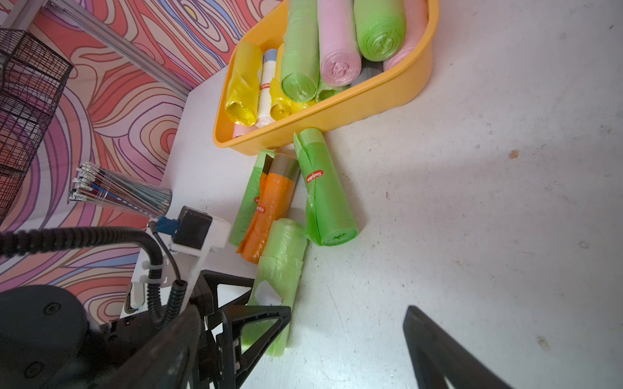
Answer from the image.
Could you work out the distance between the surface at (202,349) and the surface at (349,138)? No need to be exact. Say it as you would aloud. eleven inches
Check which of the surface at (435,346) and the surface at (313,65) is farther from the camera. the surface at (313,65)
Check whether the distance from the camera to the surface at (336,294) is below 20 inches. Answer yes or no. yes
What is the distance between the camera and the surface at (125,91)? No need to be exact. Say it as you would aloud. twenty-seven inches
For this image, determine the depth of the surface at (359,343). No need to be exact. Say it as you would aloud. nine inches
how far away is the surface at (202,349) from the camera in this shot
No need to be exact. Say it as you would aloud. eight inches
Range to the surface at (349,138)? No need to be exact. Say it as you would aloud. twelve inches
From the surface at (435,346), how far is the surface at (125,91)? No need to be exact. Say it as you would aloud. thirty-six inches
